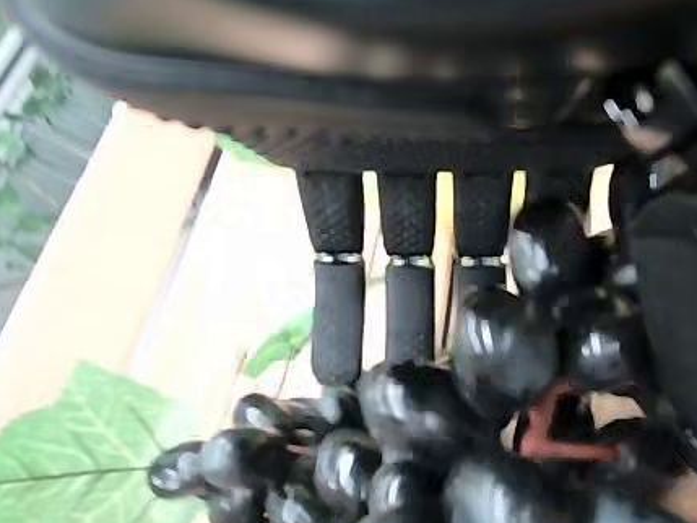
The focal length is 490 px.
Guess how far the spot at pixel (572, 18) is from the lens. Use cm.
About 4.6 cm.
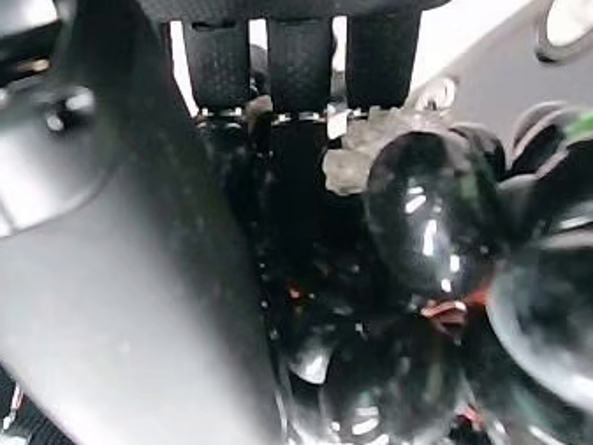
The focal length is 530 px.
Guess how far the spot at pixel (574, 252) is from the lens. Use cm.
About 8.1 cm.
